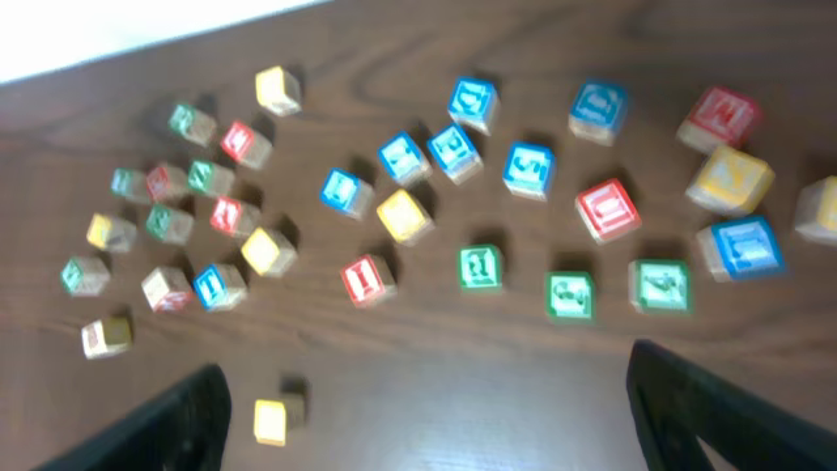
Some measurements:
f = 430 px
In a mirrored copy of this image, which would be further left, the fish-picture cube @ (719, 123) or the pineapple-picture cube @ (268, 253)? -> The fish-picture cube.
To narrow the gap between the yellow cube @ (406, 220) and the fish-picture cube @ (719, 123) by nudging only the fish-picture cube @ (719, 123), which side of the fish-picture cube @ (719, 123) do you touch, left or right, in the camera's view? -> Right.
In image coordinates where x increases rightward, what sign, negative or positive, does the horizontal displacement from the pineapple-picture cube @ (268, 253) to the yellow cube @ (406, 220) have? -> Positive.
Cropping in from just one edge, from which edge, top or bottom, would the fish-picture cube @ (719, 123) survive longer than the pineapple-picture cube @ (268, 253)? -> Bottom.
